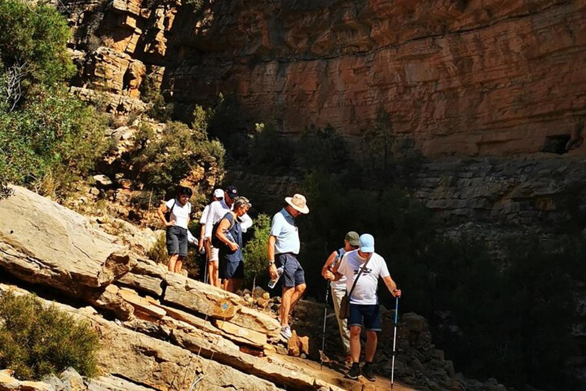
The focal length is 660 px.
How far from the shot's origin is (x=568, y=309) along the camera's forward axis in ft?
48.0

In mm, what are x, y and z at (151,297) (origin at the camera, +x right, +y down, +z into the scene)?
(-1819, 1313, 8453)

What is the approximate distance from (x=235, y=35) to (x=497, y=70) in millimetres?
13438

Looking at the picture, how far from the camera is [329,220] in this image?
16.7m

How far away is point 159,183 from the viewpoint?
22.4 m

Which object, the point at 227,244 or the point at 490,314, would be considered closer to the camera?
the point at 227,244

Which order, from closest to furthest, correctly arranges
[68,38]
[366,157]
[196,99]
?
[68,38] < [366,157] < [196,99]

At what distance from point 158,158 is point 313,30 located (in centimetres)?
1132

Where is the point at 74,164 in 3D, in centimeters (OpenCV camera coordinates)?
(-683, -98, 2056)

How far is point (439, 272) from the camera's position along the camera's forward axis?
51.5 ft

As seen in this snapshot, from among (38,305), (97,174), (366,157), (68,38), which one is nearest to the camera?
(38,305)

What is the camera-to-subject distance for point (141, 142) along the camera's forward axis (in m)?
23.5

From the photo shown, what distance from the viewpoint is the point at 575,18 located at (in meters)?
23.0

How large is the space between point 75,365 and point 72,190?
44.6 feet

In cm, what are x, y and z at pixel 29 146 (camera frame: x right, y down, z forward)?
(-409, -76, 1017)

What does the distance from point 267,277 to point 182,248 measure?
8.65 feet

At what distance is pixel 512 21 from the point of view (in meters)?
24.6

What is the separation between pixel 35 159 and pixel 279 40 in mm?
22671

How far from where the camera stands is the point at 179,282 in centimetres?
862

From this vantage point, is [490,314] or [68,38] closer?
[490,314]

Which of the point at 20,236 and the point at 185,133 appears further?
the point at 185,133

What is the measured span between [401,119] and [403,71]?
2.02m

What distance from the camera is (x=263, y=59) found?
31859 mm
